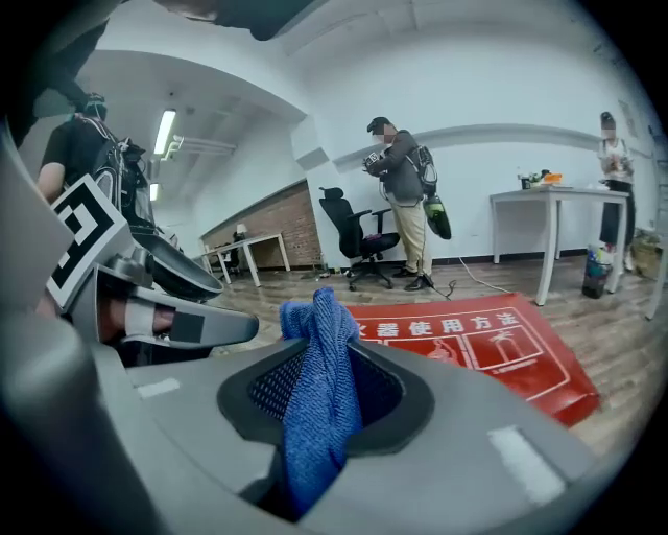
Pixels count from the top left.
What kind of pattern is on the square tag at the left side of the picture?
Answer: A black and white blocky marker pattern
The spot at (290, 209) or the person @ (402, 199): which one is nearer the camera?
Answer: The person @ (402, 199)
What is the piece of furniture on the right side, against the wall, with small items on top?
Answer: A white table
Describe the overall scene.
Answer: A gripper holds a blue cloth in a large room with white walls and a wood-look floor. Several people stand around the room, with a black office chair and white tables near the walls. A red sheet printed with white characters and drawings lies beyond the gripper.
